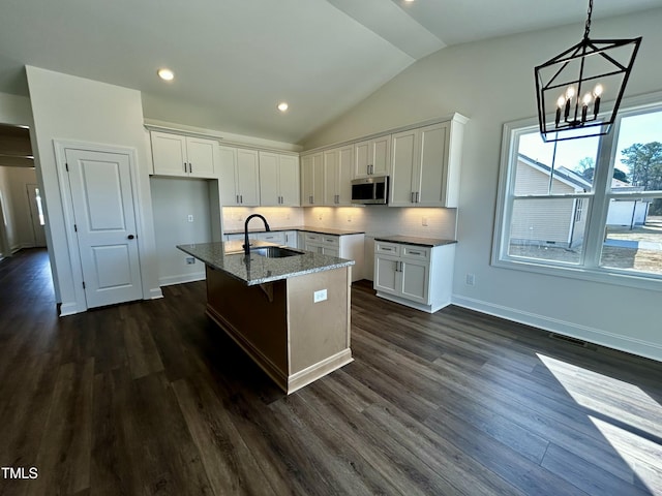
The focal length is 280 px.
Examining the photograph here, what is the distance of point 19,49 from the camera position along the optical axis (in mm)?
2773

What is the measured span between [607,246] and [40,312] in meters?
6.53

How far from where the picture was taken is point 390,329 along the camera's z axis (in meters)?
3.10

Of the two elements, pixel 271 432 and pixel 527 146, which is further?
pixel 527 146

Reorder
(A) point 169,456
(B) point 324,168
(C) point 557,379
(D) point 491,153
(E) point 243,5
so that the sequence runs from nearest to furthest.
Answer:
(A) point 169,456 < (C) point 557,379 < (E) point 243,5 < (D) point 491,153 < (B) point 324,168

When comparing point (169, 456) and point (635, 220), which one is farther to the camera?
point (635, 220)

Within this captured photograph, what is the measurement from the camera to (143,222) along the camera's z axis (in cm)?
387

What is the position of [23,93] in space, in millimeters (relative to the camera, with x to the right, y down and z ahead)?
(-3841, -1930, 3441)

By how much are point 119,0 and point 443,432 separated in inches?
168

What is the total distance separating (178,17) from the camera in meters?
2.67

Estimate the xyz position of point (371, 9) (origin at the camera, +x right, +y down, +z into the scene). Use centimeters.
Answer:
(42, -246, 285)

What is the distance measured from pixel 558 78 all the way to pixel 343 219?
348 cm

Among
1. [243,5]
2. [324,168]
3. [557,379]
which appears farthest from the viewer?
[324,168]

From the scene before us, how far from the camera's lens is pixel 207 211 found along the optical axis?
16.3 ft

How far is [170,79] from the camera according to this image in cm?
343

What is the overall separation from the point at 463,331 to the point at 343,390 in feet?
5.51

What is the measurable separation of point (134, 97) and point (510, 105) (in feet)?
15.2

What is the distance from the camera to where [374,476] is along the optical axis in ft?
4.68

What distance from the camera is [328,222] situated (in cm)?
569

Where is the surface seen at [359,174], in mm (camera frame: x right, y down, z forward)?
(463, -1203, 4484)

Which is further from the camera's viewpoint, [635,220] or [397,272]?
[397,272]

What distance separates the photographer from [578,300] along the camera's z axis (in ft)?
9.36

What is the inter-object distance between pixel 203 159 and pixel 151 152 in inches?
27.4
